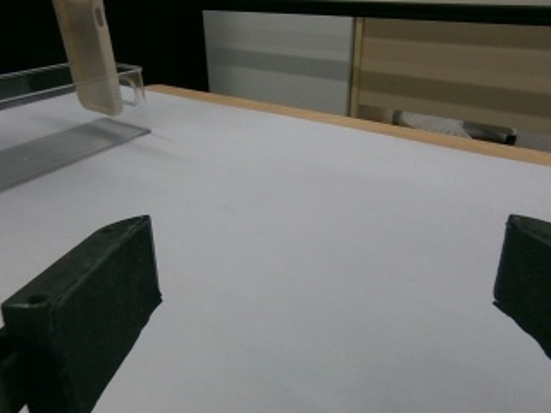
Operator: Which of the point at (117, 166) and the point at (284, 350) is the camera farther from? Reply in plain English.
Robot: The point at (117, 166) is deeper.
Operator: What depth does the camera see the point at (76, 281) at? Reply in plain English.
Robot: That's 65 mm.
Operator: Depth of the tray at (14, 162) from the viewer? Reply in plain English.
Robot: Around 369 mm.
